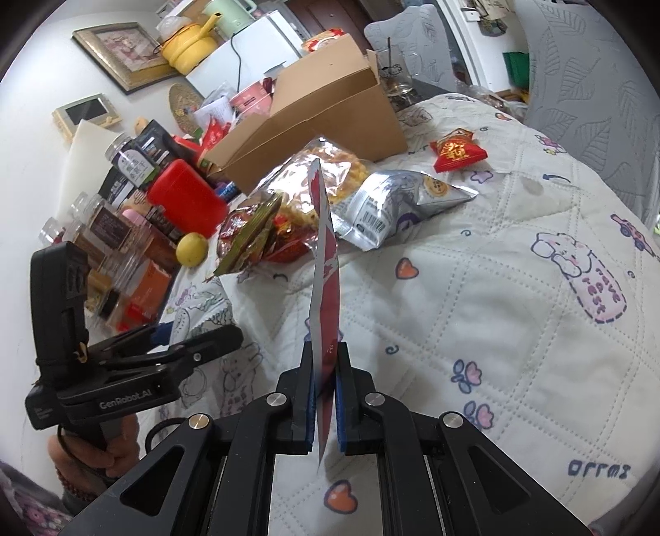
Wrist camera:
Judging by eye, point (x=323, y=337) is 92 mm from the camera.
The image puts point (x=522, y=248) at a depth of 124 mm.
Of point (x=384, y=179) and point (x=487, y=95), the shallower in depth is point (x=384, y=179).
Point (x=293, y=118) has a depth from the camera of 436 mm.
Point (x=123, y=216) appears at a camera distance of 332 mm.
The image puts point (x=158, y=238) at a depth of 390 mm.
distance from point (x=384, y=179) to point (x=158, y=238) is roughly 417 mm
